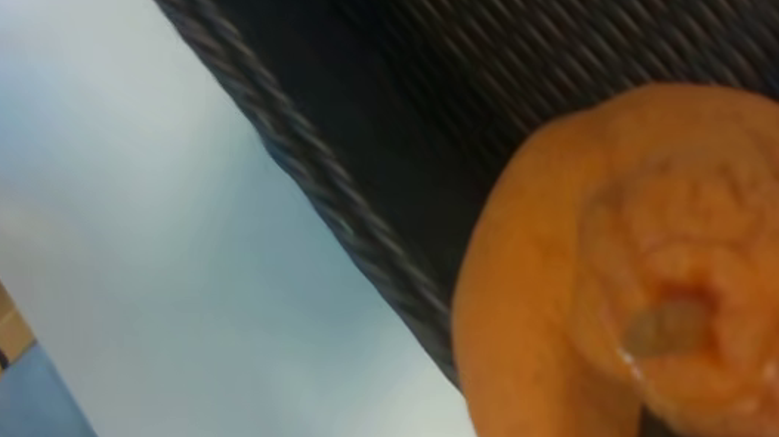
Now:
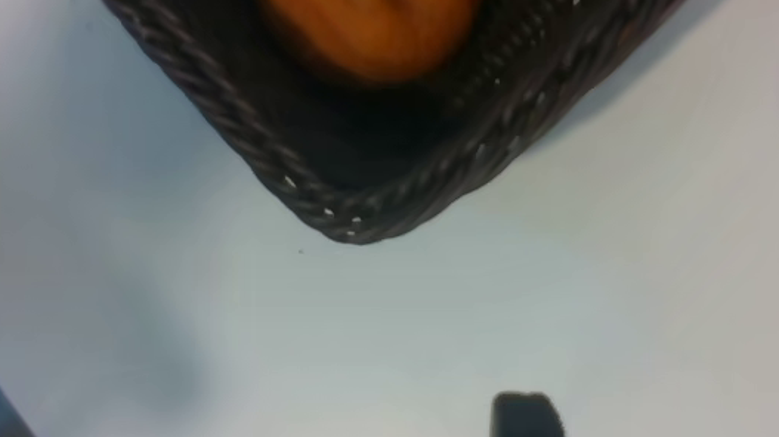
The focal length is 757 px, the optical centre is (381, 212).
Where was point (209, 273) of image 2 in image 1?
[362, 432]
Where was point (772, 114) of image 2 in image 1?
out of view
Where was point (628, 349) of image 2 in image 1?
out of view
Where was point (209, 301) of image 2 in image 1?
out of view
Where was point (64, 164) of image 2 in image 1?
[211, 299]
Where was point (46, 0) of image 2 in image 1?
[197, 126]
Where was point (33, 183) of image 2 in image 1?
[178, 317]
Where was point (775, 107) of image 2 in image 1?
out of view
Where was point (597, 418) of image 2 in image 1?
out of view
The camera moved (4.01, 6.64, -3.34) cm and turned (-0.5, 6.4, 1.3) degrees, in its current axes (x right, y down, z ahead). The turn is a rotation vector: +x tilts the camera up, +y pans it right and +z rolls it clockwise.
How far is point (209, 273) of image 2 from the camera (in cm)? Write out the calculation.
In image 1: (362, 432)
Lens distortion: small
Corrected for the turn = (362, 432) rotated by (0.5, -6.4, -1.3) degrees = (282, 428)
Disparity in y = 428 − 273 = 155 px
Pixels from centre = 428 − 212 = 216 px
Depth = (focal length × move down − pixels from centre × move ahead) / disparity = (757 × 6.64 − 216 × (-3.34)) / 155 = (5026.48 − (-721.44)) / 155 = 5747.92 / 155 = 37.1 cm
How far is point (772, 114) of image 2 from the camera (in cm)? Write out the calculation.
In image 1: out of view, so can't triangulate
Depth by eye ≈ 32.0 cm
